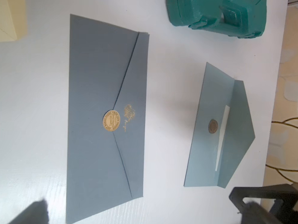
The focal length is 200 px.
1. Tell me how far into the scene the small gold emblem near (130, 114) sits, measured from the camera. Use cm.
I'd say 27.5 cm.
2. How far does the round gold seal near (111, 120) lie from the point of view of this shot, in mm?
Approximately 257 mm.
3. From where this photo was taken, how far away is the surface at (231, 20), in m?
Somewhere near 0.380 m.
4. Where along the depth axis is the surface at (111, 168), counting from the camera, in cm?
It's 26.6 cm away.
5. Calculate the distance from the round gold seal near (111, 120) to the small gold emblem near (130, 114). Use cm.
They're about 3.0 cm apart.
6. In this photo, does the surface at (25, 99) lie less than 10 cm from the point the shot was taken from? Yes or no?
No
